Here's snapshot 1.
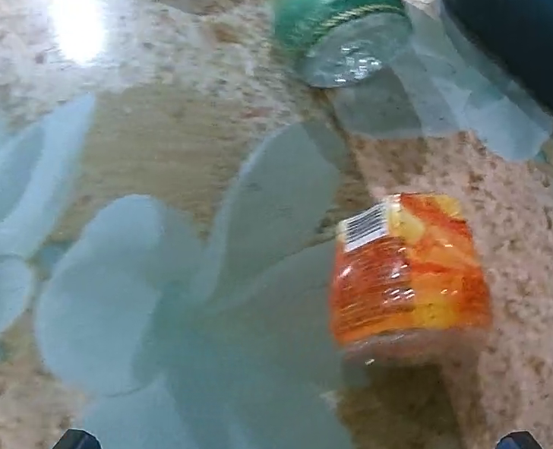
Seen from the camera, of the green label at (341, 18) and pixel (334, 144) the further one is pixel (334, 144).
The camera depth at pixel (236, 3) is 25.4 centimeters.
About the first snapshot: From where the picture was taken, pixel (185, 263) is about 20.9 centimeters away.
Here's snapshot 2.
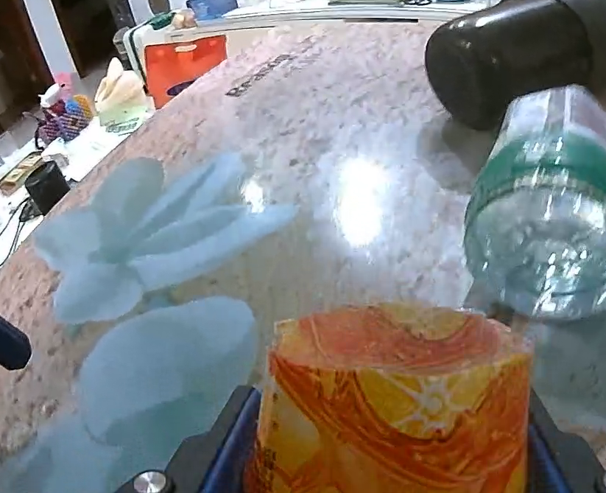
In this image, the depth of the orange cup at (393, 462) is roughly 6.5 centimeters.
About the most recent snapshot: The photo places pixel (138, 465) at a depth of 15.3 centimeters.
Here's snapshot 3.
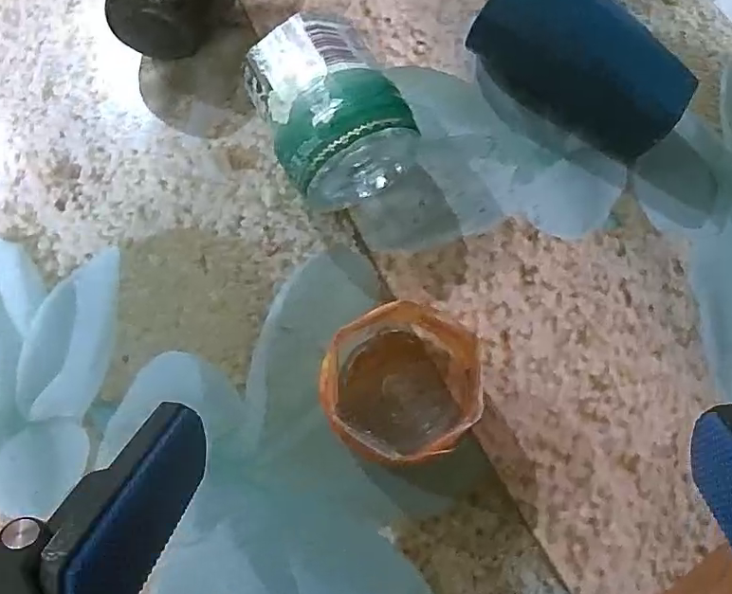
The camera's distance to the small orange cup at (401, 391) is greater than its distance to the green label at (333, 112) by 3.5 centimeters.
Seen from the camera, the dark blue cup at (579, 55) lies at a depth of 25.6 centimeters.
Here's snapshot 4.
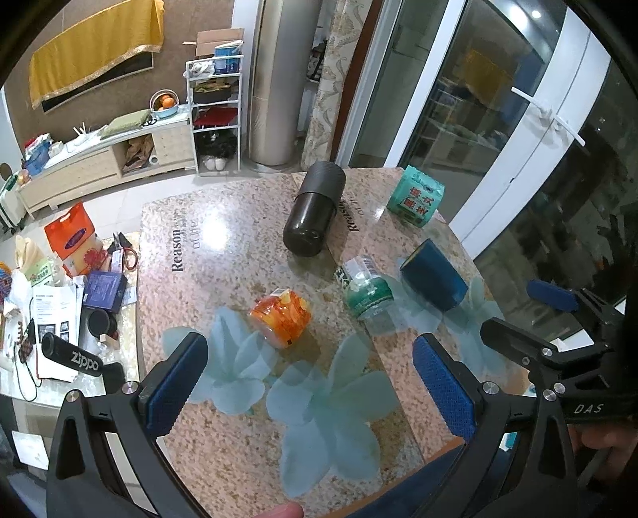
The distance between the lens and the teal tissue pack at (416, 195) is 44.1 centimeters.
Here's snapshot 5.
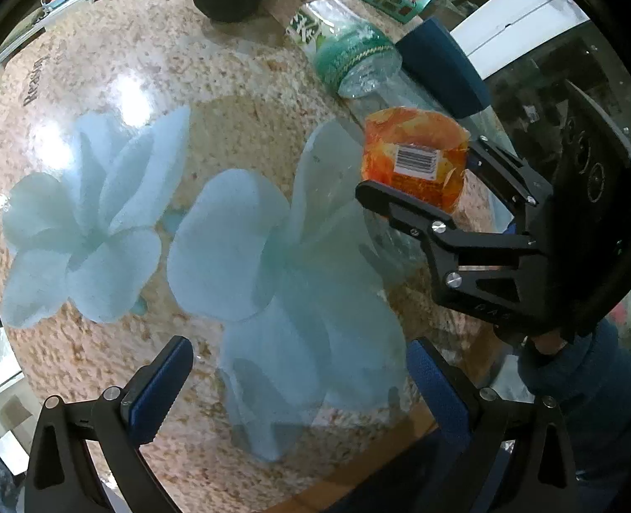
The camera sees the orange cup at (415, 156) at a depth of 11.8 centimeters.
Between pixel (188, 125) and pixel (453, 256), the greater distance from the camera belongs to pixel (188, 125).
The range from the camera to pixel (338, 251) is 16.7 centimeters.
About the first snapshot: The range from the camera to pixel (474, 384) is 21.3 centimeters.
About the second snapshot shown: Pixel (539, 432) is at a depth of 8.0 centimeters.
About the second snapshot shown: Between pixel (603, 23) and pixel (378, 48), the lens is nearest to pixel (603, 23).
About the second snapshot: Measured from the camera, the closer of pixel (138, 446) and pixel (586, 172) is pixel (586, 172).
